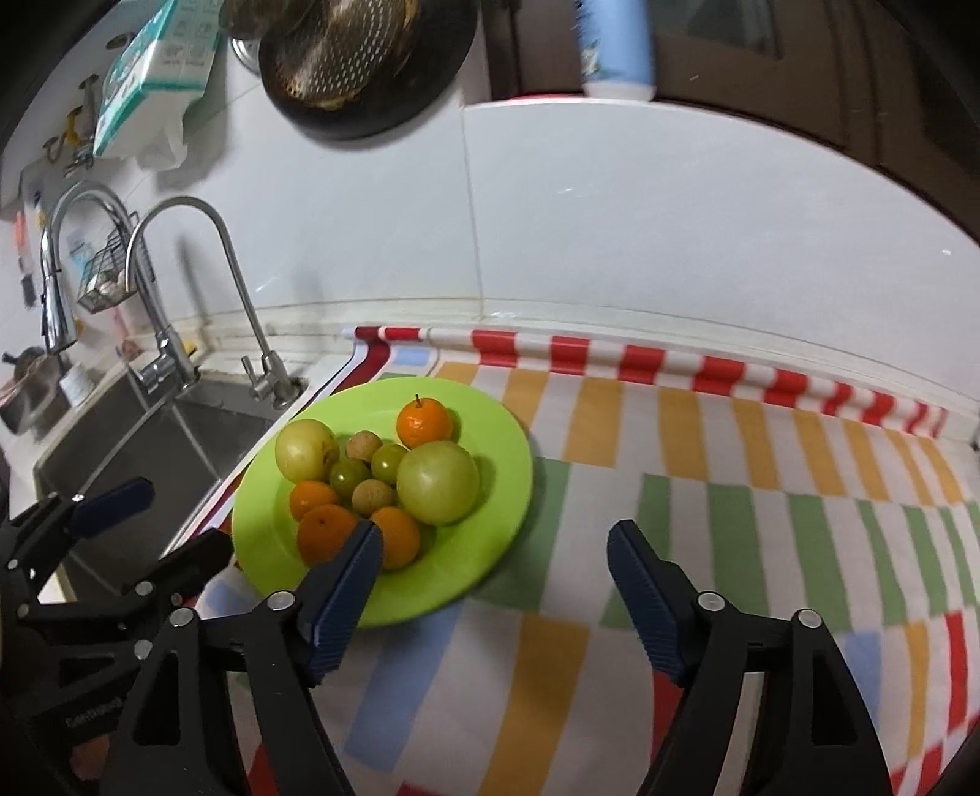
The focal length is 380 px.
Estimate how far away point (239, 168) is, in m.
0.30
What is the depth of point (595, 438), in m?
0.28
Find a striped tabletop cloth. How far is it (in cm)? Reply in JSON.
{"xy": [801, 493], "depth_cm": 21.3}
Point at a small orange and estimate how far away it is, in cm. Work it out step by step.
Position in the image: (423, 421)
Endpoints: (396, 426), (448, 413)
Size in the image = √((448 − 396)² + (426 − 413)²) = 54 px
Real size ≈ 3.8 cm
Distance = focal length × real size ÷ size in the image = 380 × 3.8 ÷ 54 = 26.7 cm
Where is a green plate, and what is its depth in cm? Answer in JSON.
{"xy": [464, 551], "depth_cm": 20.0}
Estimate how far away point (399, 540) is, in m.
0.19
